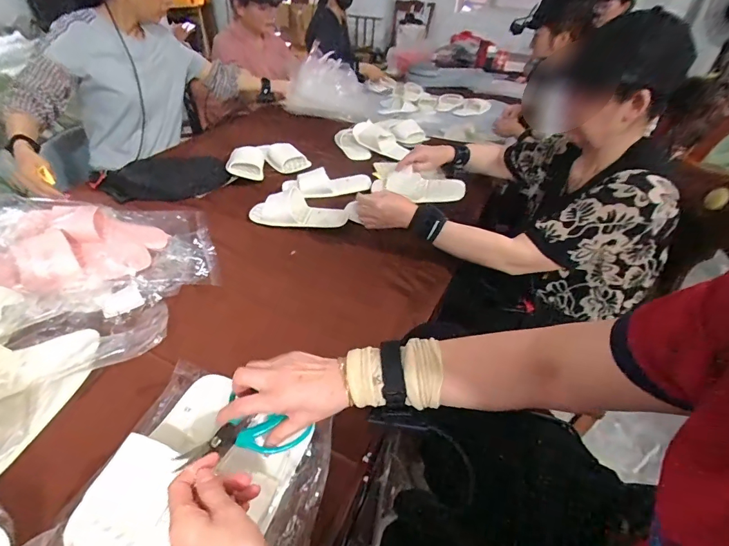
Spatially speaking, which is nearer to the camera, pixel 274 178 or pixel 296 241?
pixel 296 241

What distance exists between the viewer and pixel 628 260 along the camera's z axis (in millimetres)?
798

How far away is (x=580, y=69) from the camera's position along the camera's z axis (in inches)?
29.18

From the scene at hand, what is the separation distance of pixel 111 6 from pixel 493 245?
4.079 ft

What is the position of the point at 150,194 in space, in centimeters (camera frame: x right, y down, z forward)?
(-53.4, -19.7, 98.0)

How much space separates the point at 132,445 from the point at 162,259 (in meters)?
0.409

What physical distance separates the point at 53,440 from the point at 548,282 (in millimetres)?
929

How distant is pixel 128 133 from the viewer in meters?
1.267

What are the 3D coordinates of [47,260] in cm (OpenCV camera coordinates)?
(-50.9, -2.0, 63.3)

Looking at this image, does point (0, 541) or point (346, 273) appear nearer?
point (0, 541)

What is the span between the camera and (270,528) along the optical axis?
0.405 meters

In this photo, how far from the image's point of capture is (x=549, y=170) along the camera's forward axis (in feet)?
3.394

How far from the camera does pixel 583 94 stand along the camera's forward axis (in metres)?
0.828

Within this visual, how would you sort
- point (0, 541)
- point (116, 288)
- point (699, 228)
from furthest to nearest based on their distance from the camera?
point (699, 228) → point (116, 288) → point (0, 541)

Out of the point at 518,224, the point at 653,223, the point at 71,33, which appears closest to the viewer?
the point at 653,223

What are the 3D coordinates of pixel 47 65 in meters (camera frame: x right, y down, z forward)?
(-0.826, -0.540, 1.027)

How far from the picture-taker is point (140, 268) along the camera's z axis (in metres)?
0.738

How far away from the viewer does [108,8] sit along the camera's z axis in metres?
1.117

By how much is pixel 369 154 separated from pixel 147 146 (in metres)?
0.747

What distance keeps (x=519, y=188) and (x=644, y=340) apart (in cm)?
112.8

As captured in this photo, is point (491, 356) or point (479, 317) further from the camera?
point (479, 317)

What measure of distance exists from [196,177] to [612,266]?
98.8 centimetres

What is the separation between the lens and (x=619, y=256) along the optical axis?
31.23 inches
